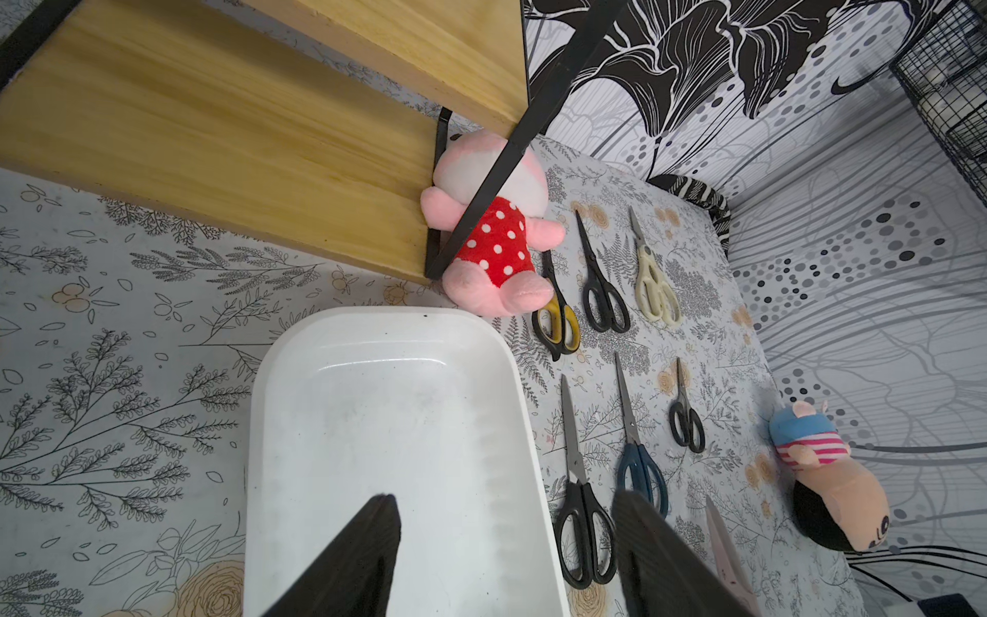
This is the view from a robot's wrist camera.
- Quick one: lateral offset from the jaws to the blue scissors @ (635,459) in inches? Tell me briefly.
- Roughly 6 in to the right for the blue scissors @ (635,459).
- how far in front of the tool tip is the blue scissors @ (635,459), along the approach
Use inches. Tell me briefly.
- Still 8 in.
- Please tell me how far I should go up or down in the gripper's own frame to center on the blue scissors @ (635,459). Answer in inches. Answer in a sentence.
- The up/down offset of the blue scissors @ (635,459) from the tool axis, in the gripper frame, is 8 in down.
